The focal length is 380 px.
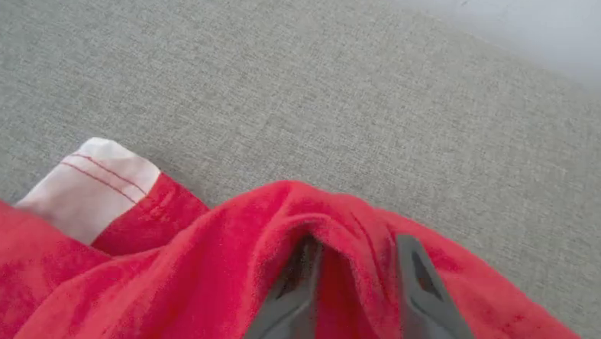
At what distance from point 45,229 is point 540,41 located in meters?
0.370

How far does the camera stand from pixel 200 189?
183 millimetres

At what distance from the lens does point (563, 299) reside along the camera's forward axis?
0.163 m

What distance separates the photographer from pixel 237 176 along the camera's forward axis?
0.610ft

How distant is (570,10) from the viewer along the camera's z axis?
10.91 inches

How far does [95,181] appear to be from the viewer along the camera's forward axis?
0.548ft

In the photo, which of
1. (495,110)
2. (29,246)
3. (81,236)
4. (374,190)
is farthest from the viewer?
(495,110)

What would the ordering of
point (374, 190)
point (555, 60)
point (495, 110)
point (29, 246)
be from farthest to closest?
point (555, 60) → point (495, 110) → point (374, 190) → point (29, 246)

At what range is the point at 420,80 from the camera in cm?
22.0

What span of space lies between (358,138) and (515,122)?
9.8cm

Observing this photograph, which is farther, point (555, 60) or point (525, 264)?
point (555, 60)

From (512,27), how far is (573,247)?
0.733 feet

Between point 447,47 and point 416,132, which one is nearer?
point 416,132

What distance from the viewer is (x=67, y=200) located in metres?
0.162

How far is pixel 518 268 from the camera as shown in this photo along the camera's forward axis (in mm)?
169

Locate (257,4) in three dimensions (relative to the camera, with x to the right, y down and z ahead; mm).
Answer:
(-25, -99, 243)

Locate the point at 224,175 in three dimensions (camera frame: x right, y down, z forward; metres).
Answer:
(-0.035, 0.003, 0.186)

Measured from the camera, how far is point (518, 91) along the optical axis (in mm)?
221

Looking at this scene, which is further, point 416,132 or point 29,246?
point 416,132

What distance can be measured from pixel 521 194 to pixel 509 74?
8.5 cm

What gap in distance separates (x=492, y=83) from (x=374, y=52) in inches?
2.98

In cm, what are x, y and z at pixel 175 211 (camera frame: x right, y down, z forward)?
(-5.2, 1.8, 16.7)

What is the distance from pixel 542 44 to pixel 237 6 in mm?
262
